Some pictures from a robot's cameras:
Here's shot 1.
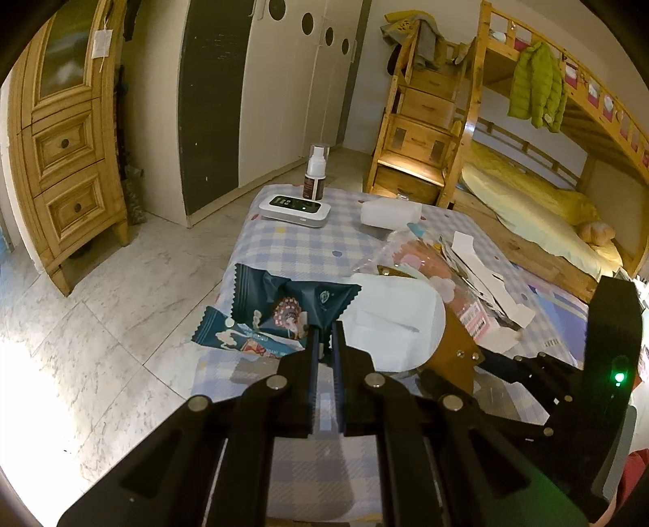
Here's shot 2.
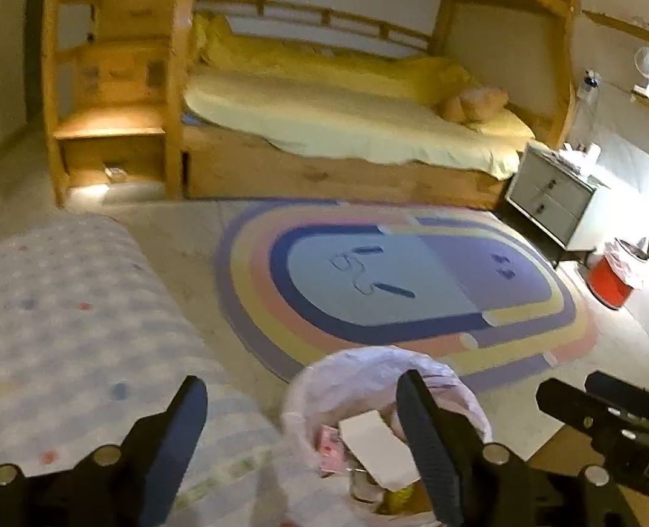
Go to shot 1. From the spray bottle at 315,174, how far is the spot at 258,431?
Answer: In the real scene, the spray bottle at 315,174 and the spot at 258,431 are separated by 36.8 centimeters, point to point.
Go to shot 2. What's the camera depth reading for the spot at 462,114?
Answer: The camera depth at the spot at 462,114 is 188.6 centimeters.
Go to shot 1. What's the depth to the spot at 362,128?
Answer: As far as I can tell, the spot at 362,128 is 239.1 centimeters from the camera.
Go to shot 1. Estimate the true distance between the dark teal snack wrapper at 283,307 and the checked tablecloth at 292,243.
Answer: A string stretched from the dark teal snack wrapper at 283,307 to the checked tablecloth at 292,243 would measure 18.0 centimeters.
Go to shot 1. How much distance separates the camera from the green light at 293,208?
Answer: The camera depth at the green light at 293,208 is 33.1 centimeters.
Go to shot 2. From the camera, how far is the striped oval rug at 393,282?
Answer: The distance from the camera to the striped oval rug at 393,282 is 112.3 centimeters.
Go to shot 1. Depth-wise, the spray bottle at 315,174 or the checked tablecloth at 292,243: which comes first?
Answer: Of the checked tablecloth at 292,243 and the spray bottle at 315,174, the one nearer the lens is the checked tablecloth.
